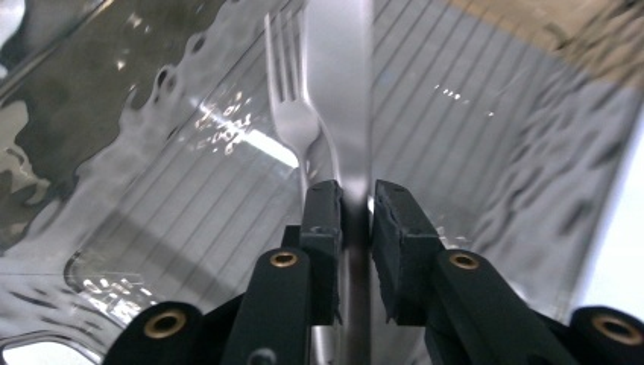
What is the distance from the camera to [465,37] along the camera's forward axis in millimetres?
188

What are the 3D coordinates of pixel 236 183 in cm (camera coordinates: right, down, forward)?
(-4.1, 0.0, 15.9)

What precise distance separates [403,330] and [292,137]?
0.326ft

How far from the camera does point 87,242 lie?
14.8 cm

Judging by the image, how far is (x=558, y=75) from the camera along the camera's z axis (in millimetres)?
175

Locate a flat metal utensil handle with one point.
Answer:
[345,114]

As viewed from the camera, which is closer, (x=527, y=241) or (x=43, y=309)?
(x=527, y=241)

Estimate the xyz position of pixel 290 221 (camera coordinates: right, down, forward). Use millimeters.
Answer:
(-14, 18, 154)

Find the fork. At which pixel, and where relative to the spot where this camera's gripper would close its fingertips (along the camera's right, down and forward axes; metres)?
(292, 114), offset (-0.023, -0.040, 0.052)

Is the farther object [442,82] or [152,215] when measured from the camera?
[442,82]

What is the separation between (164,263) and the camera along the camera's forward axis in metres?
0.15

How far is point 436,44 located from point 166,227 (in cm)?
17.2

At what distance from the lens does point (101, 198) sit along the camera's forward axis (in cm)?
15.2

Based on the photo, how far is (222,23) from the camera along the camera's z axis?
15.6 centimetres

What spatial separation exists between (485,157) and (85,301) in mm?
198

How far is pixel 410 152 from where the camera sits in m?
0.17

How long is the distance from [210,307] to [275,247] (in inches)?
1.49

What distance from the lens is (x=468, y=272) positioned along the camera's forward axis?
6.3cm

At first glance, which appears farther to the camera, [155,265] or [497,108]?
[497,108]
